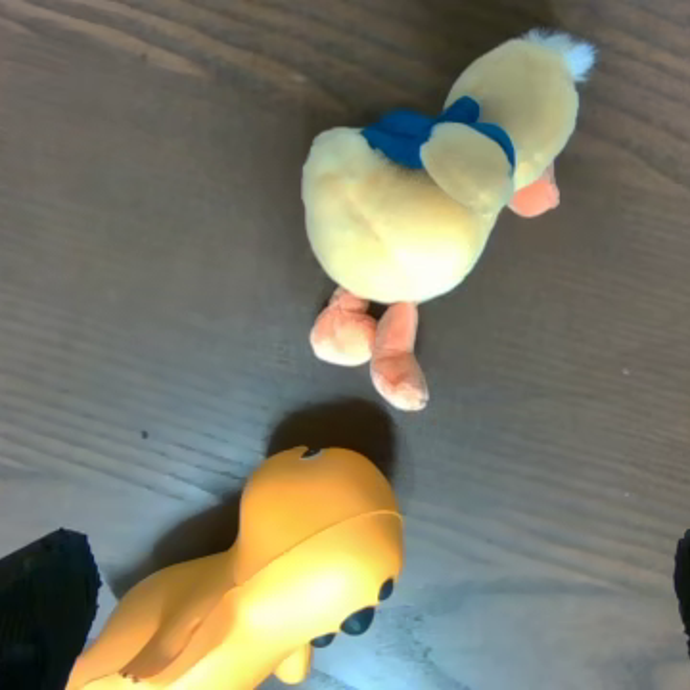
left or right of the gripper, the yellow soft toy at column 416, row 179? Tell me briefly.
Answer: That's right.
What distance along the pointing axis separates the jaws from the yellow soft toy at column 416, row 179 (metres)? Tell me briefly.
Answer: Looks like 0.139 meters.
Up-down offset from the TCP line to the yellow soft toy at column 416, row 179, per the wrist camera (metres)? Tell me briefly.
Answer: Shift 0.031 meters up to line up.
